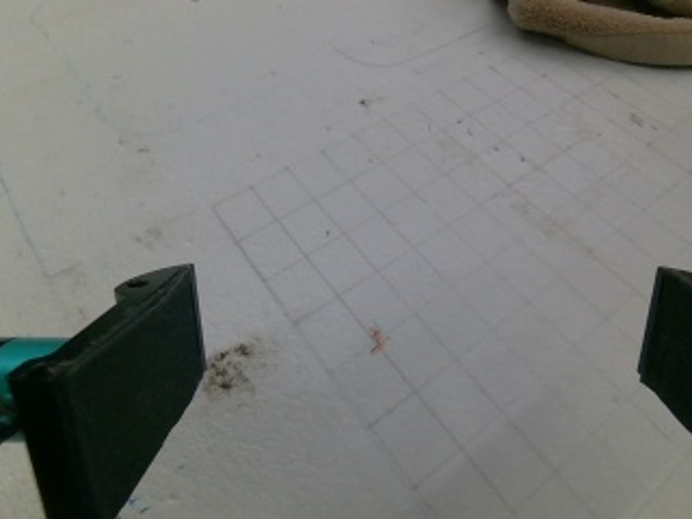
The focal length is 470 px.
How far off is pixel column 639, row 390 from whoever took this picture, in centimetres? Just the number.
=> 16.1
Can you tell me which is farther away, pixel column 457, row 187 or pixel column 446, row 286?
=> pixel column 457, row 187
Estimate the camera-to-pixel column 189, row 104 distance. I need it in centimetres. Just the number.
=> 25.3
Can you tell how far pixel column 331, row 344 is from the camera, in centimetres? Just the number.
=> 17.5
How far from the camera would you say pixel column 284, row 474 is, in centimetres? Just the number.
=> 15.1
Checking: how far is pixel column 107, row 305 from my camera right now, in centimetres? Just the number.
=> 18.7
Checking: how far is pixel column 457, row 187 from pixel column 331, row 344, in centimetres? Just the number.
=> 9.7
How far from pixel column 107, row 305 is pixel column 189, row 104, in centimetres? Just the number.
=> 12.0
